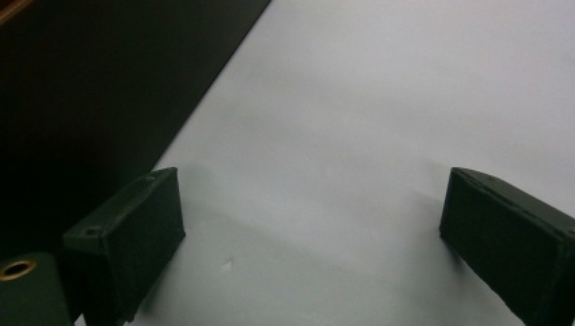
The spot at (393,102) has a depth from the camera of 14.4 cm.
The spot at (524,239) has a depth from the camera of 6.5 cm.
The spot at (254,128) has a depth from the camera of 14.0 cm.
The spot at (198,122) has a depth from the camera of 14.2 cm.
The spot at (324,56) has a depth from the camera of 15.8 cm.
The spot at (122,196) has a depth from the camera of 7.4 cm.
The actual distance between the spot at (524,239) and the spot at (324,56) is close to 12.3 cm.
As far as I can tell, the spot at (195,107) is 14.6 cm from the camera.
